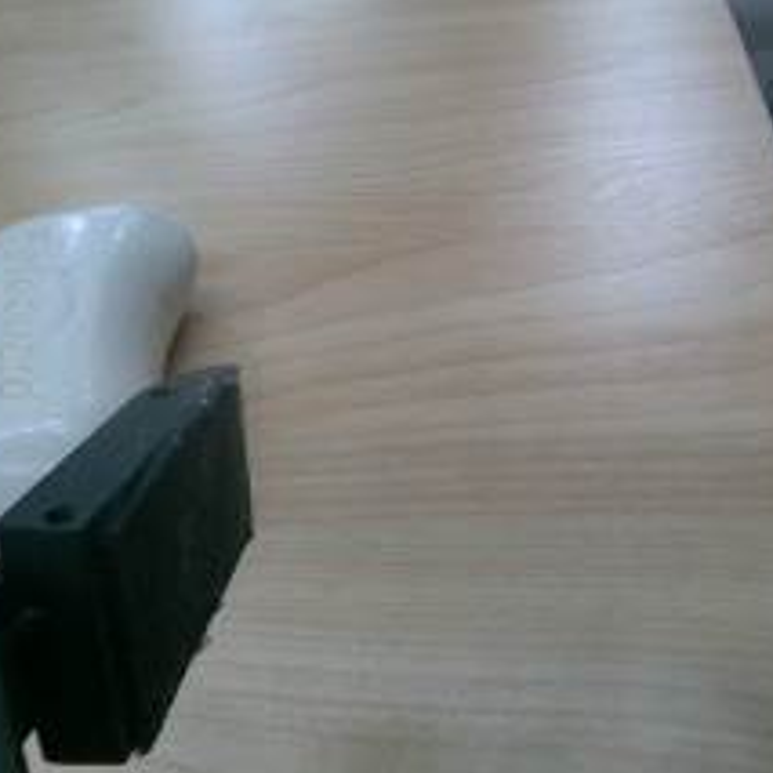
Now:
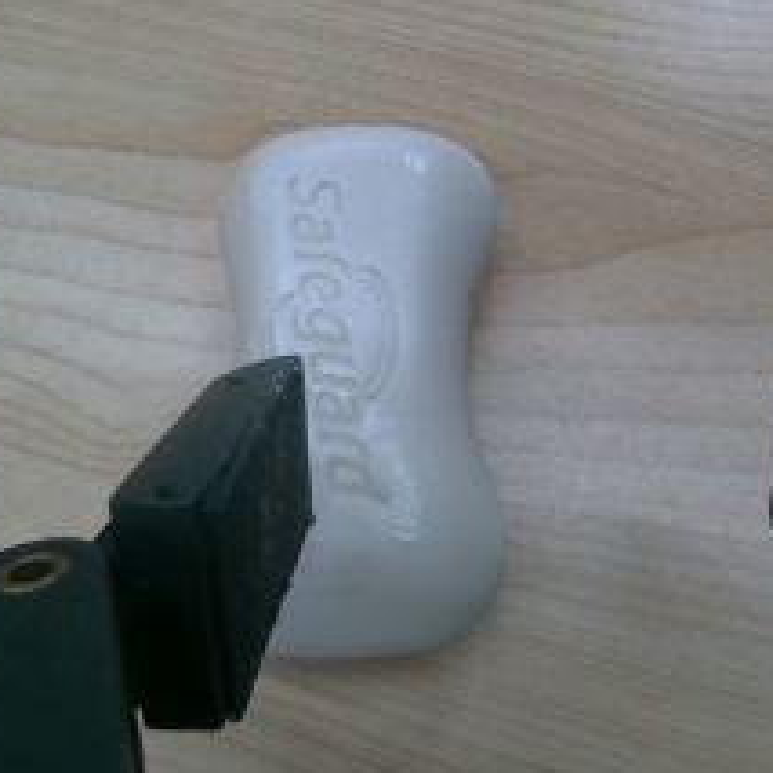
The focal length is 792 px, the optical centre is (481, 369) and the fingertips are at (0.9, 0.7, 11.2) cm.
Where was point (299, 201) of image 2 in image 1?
[16, 245]
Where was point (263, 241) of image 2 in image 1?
out of view
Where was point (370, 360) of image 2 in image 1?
[49, 319]
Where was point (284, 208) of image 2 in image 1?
[4, 250]
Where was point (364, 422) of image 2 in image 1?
[36, 354]
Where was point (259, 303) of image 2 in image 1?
out of view
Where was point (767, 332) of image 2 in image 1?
[437, 308]
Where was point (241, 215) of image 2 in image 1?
out of view
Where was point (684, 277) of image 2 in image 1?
[367, 289]
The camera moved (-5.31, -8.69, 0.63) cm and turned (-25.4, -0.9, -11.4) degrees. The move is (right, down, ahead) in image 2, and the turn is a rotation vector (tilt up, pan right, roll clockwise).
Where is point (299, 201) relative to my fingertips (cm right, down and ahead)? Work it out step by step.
Same point in image 1: (16, 245)
Lens distortion: small
Without the rotation = (16, 245) rotated by (25.4, 0.9, 11.4) degrees = (10, -285)
Parallax in y = -285 - 201 = -486 px
Pixels from centre = -285 - 369 = -654 px
Depth = (focal length · move down - pixels from centre · move ahead) / parallax = (792 · (-8.69) - (-654) · 0.63) / (-486) = (-6882.48 - (-412.02)) / (-486) = -6470.46 / (-486) = 13.3 cm
Right of the camera = (x - centre x) · depth / focal length = (299 - 481) · 13.3 / 792 = -3.1 cm
Down from the camera = (y - centre y) · depth / focal length = (201 - 369) · 13.3 / 792 = -2.8 cm
From the fingertips = (right, down, depth) - fingertips = (-3.1, -2.8, 13.3) - (0.9, 0.7, 11.2) = (-4.0, -3.5, 2.1) cm
Is that point where the fingertips would close? no
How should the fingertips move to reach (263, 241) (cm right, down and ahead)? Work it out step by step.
Same point in image 1: out of view, so can't triangulate
Estimated depth ≈ 13.2 cm
Right of the camera = (x - centre x) · depth / focal length = (263 - 481) · 13.2 / 792 = -3.6 cm
Down from the camera = (y - centre y) · depth / focal length = (241 - 369) · 13.2 / 792 = -2.1 cm
From the fingertips = (right, down, depth) - fingertips = (-3.6, -2.1, 13.2) - (0.9, 0.7, 11.2) = (-4.5, -2.8, 2.0) cm
Is that point where the fingertips would close? no
